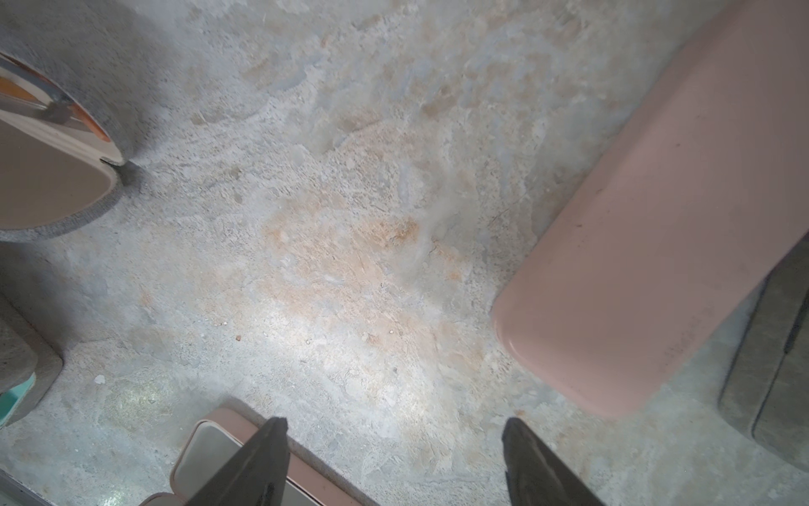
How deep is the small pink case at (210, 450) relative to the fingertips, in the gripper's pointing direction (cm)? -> The along-axis distance from the fingertips to the small pink case at (210, 450) works out to 5.2 cm.
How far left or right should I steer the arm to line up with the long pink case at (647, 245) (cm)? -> Compared with the fingertips, the long pink case at (647, 245) sits off to the side by 10.3 cm to the right.
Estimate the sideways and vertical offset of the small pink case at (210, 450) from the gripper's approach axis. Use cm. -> The sideways and vertical offset from the gripper's axis to the small pink case at (210, 450) is 12.2 cm to the left and 9.8 cm down.
